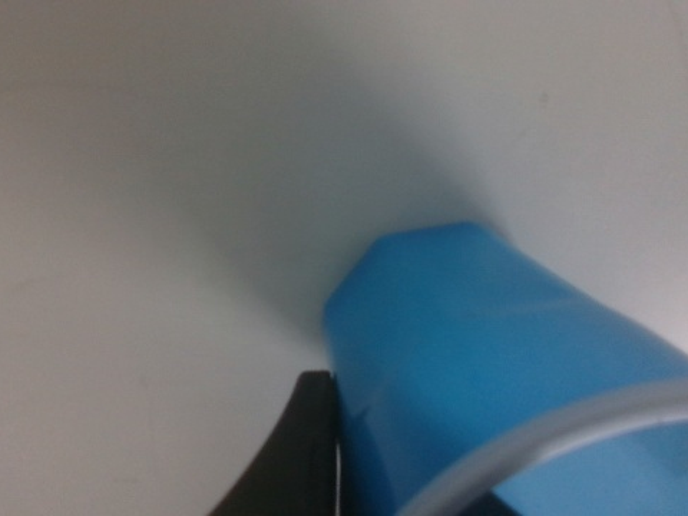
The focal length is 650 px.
The spot at [202, 450] is at a depth of 6 inches.
The spot at [131, 65] is at a depth of 4 inches.
The spot at [671, 353] is at a depth of 6 inches.
The spot at [432, 78] is at a depth of 4 inches.
The spot at [618, 238] is at a depth of 5 inches.
The spot at [622, 356] is at a depth of 6 inches.
